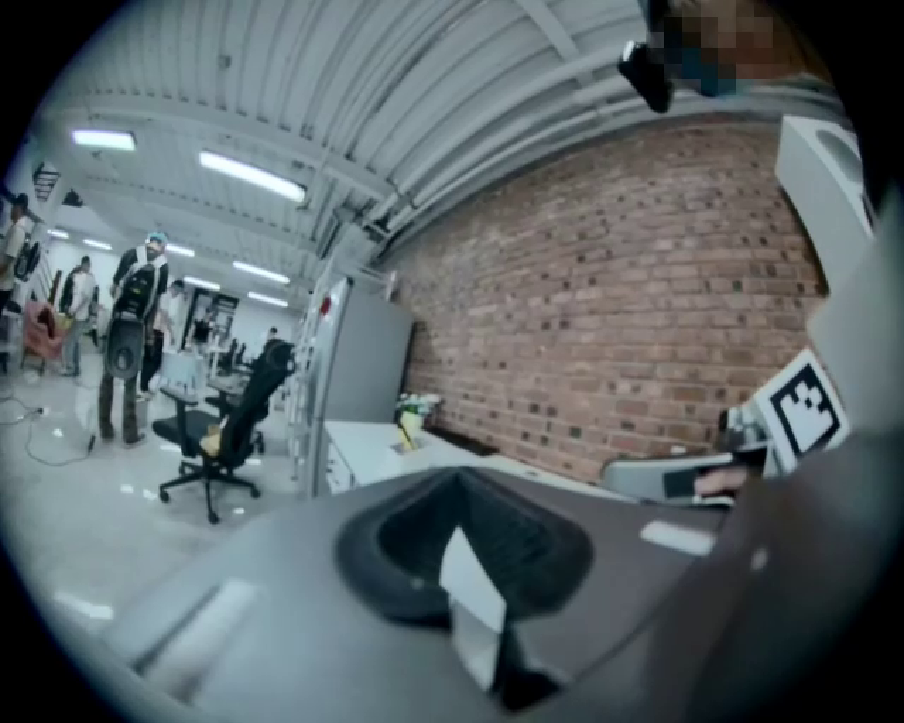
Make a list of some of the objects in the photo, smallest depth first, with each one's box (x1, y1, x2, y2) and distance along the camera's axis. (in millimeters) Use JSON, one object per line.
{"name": "white cabinet", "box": [325, 442, 356, 494], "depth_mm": 679}
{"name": "potted plant", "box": [397, 393, 441, 438], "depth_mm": 1079}
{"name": "gray refrigerator", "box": [299, 278, 414, 498], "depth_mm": 1206}

